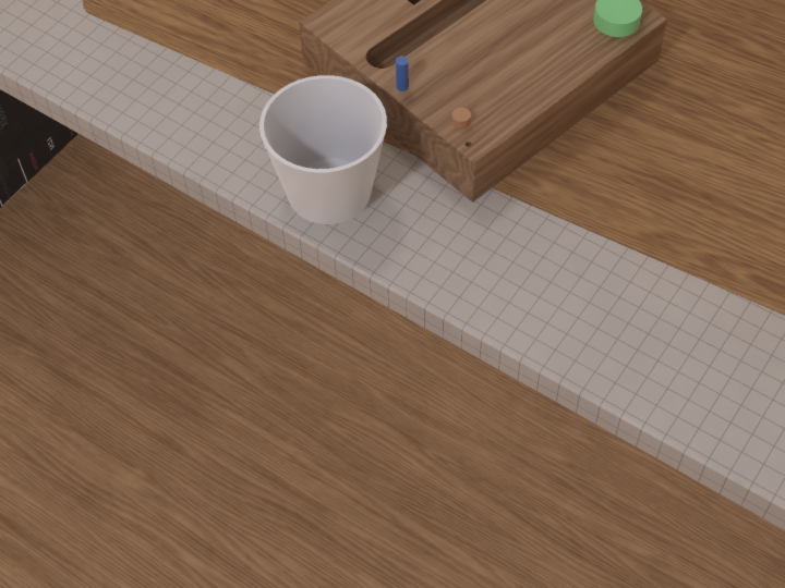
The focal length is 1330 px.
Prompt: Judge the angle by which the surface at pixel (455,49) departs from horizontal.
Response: 0°

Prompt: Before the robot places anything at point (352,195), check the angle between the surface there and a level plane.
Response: 80°

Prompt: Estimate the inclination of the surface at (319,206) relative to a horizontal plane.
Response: 80°

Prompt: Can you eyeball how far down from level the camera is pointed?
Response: 56°

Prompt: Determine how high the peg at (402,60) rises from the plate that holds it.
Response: 1 inch

